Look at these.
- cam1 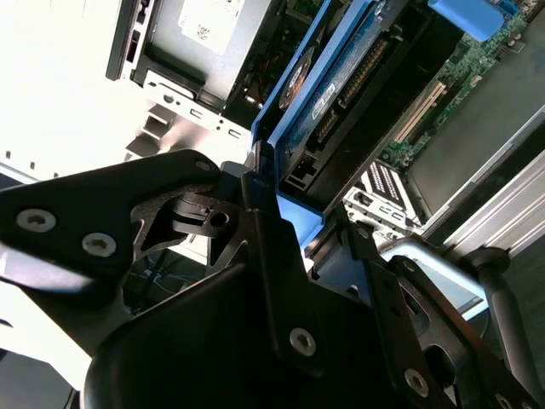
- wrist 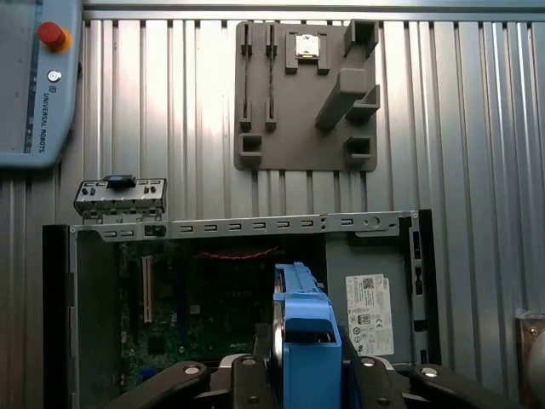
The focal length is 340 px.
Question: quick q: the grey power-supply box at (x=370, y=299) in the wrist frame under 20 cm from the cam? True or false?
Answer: false

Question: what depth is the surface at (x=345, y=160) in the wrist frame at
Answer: ~48.5 cm

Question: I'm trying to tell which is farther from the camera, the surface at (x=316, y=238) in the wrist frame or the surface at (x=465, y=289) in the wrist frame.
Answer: the surface at (x=465, y=289) in the wrist frame

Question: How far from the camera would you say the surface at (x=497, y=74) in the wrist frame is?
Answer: ~51.8 cm

